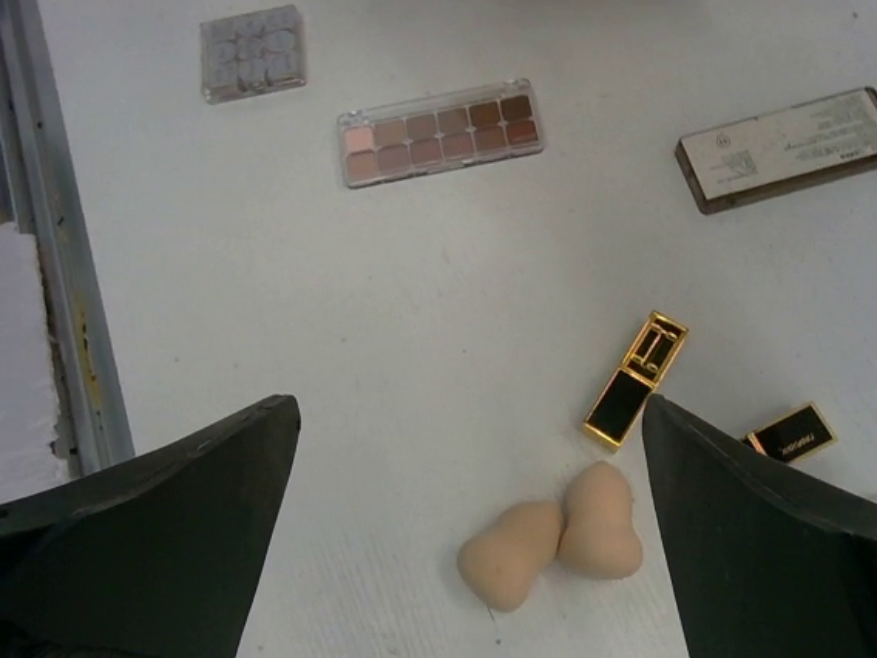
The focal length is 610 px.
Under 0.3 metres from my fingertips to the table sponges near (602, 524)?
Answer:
yes
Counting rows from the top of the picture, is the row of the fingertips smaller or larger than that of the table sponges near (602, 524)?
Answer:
smaller
